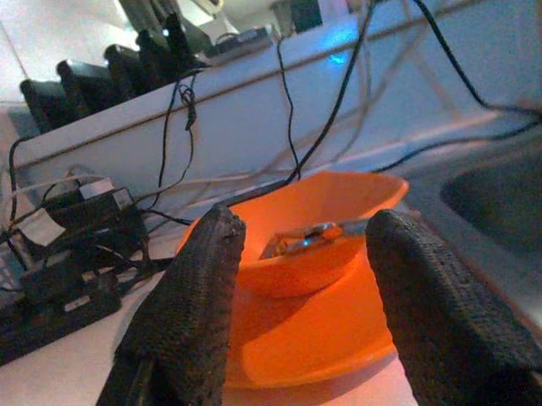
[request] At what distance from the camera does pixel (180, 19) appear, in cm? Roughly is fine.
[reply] 56 centimeters
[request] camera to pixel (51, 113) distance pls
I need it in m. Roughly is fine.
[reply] 0.63 meters
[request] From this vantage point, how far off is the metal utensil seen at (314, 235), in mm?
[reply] 162 millimeters
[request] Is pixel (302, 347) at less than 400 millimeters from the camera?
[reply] Yes
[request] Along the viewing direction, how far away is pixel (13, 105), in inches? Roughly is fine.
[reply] 26 inches
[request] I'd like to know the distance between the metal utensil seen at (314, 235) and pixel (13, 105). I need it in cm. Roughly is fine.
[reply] 75 centimeters
